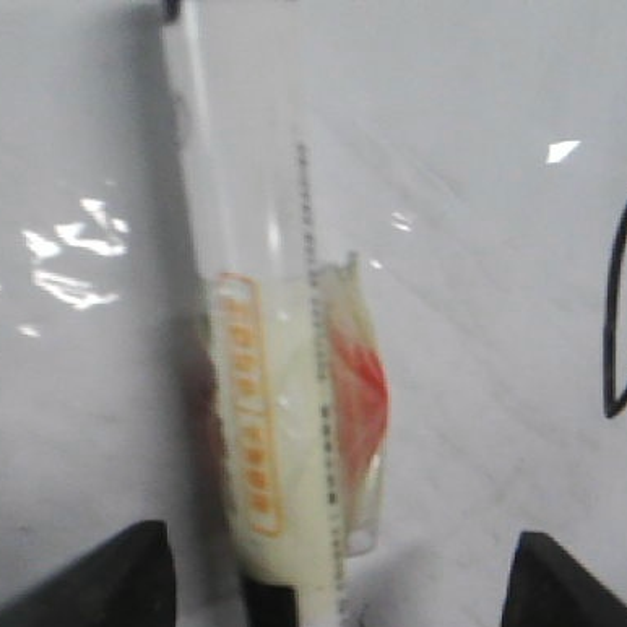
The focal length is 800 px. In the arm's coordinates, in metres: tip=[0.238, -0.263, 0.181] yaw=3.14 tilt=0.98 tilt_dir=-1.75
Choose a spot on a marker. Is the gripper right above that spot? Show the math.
Marker: at (267, 488)
Where the gripper would land: (338, 585)
Error right in the image ≈ -0.015 m
Error up in the image ≈ 0.005 m
Image right, in the arm's axes = (cos(yaw), sin(yaw)) = (cos(3.14), sin(3.14)) = (-1.000, 0.002)
Image up, in the arm's axes = (-sin(yaw), cos(yaw)) = (-0.002, -1.000)
Move = error right × image right + error up × image up = -0.015 × (-1.000, 0.002) + 0.005 × (-0.002, -1.000) = (0.015, -0.005) m
Goal = tip + move = (0.238, -0.263) + (0.015, -0.005) = (0.253, -0.268) m
Length of the move = √(0.015² + (-0.005)²) = 0.016 m
Lined up (within 0.02 m)? 0.016 < 0.02, so yes
